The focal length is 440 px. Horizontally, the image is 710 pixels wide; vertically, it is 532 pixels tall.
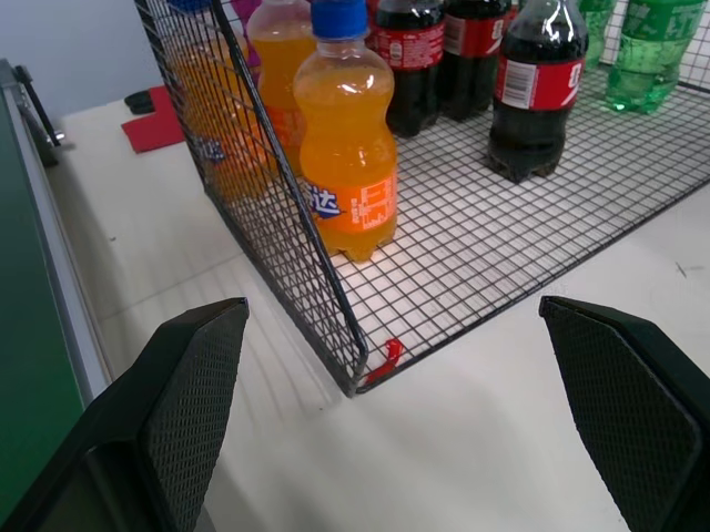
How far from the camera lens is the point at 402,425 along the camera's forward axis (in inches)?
8.52

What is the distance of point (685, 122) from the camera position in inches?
15.74

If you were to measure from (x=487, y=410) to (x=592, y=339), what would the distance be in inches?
5.82

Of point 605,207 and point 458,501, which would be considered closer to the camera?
point 458,501

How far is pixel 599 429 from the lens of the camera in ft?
0.266

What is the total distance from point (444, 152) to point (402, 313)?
186 millimetres

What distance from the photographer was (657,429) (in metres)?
0.065

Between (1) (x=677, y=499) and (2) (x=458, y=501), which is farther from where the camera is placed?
(2) (x=458, y=501)

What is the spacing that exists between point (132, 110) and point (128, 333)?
346 mm

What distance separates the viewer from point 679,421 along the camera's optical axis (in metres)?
0.061

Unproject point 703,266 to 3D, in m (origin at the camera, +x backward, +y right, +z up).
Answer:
(-0.273, 0.221, 0.001)

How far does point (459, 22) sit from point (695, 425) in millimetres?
377

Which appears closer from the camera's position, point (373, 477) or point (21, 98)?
point (373, 477)

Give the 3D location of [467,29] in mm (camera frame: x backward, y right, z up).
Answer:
(-359, 93, 199)

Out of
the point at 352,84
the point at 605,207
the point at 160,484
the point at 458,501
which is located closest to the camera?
the point at 160,484

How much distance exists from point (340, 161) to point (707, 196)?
28.1cm

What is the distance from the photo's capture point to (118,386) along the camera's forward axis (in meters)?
0.065

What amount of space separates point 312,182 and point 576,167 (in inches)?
9.28

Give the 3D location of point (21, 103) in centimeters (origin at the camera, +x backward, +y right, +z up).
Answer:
(-40.5, -31.4, 15.6)

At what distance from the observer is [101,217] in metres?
0.366

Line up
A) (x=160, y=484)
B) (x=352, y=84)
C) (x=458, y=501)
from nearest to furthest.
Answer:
(x=160, y=484) < (x=458, y=501) < (x=352, y=84)

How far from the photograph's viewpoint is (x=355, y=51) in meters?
0.219

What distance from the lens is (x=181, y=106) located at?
0.304 m
